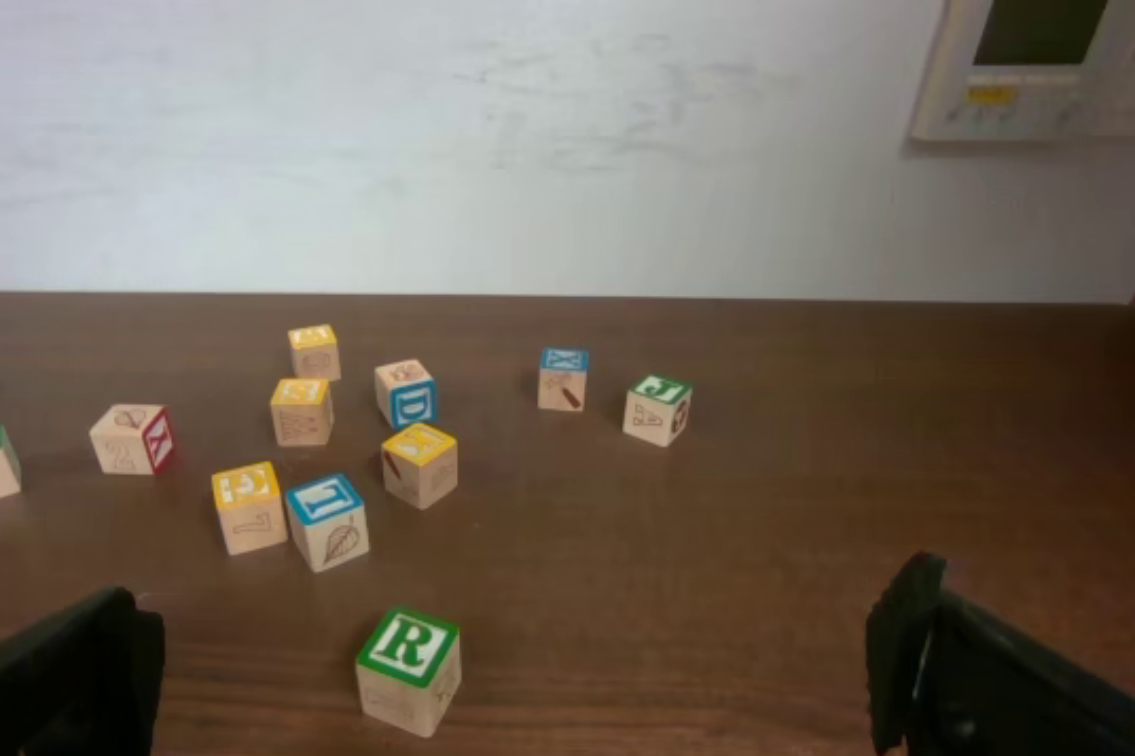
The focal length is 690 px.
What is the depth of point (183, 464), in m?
0.41
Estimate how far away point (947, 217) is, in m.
0.58
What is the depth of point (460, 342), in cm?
54.4
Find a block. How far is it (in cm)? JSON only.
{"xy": [409, 666], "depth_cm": 25.1}
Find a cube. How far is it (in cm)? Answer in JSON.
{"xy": [418, 454], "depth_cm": 36.4}
